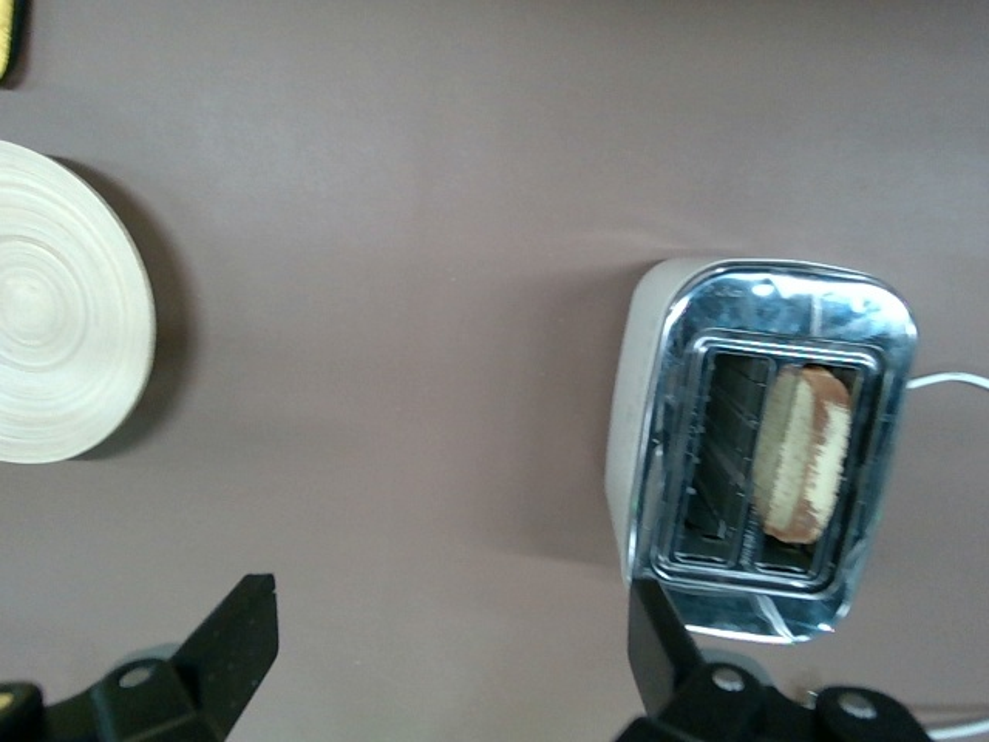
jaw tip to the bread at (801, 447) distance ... 250 millimeters
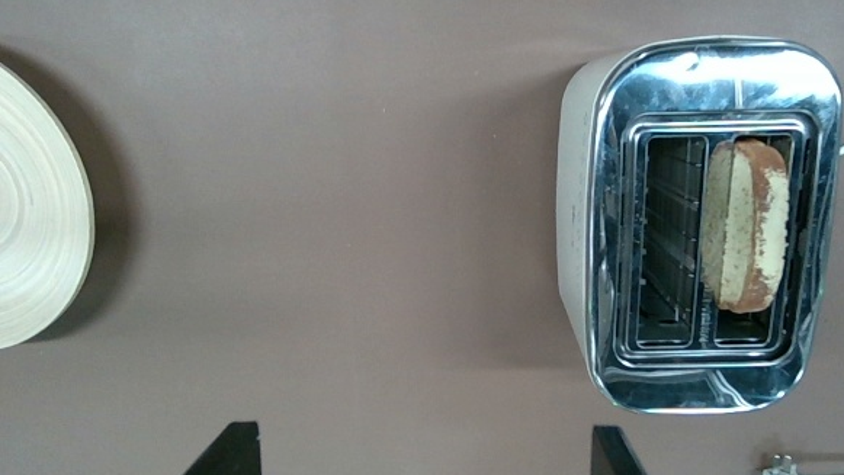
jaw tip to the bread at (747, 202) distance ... 241 millimeters
